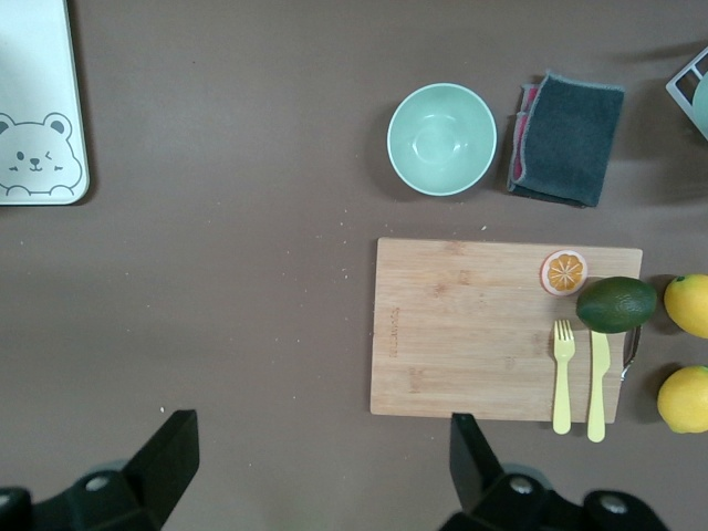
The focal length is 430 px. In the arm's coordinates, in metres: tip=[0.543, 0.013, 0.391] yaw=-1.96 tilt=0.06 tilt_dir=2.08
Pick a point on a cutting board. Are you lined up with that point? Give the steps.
Cutting board: pixel (466, 314)
Going straight down, the gripper lands at: (356, 265)
Gap right in the picture ~ 0.138 m
Gap up in the picture ~ -0.063 m
Picture right, in the arm's axes = (cos(yaw), sin(yaw)) = (cos(-1.96), sin(-1.96)) = (-0.379, -0.925)
Picture up, in the arm's axes = (-sin(yaw), cos(yaw)) = (0.925, -0.379)
Move = gap right * picture right + gap up * picture up = 0.138 * (-0.379, -0.925) + (-0.063) * (0.925, -0.379) = (-0.111, -0.104) m
New position = tip + move = (0.543, 0.013) + (-0.111, -0.104) = (0.432, -0.091) m
Length of the move = sqrt((-0.111)**2 + (-0.104)**2) = 0.152 m
Lined up (within 0.02 m)? 0.152 >= 0.02, so no
